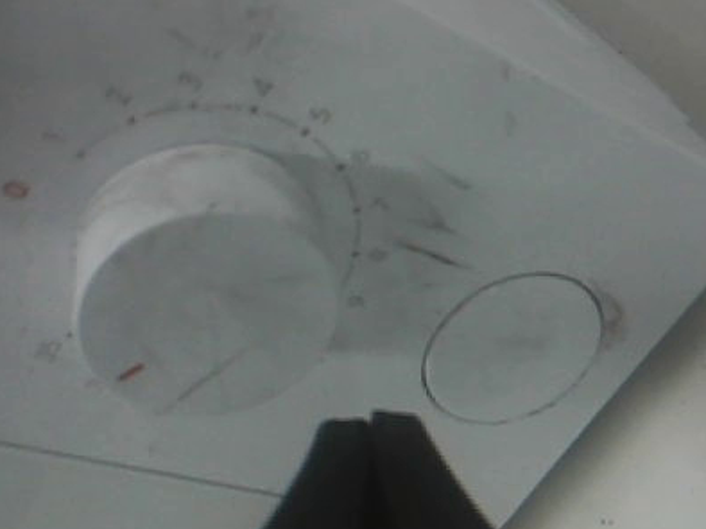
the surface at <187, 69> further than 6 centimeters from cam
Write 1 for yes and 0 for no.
1
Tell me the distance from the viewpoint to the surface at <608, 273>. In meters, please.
I'd say 0.158 meters.
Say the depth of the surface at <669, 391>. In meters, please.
Depth: 0.190 meters.
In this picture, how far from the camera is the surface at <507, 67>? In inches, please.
About 5.2 inches.
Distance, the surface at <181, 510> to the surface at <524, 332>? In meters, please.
My estimate is 0.072 meters.
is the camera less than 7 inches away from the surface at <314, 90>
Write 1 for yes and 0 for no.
1
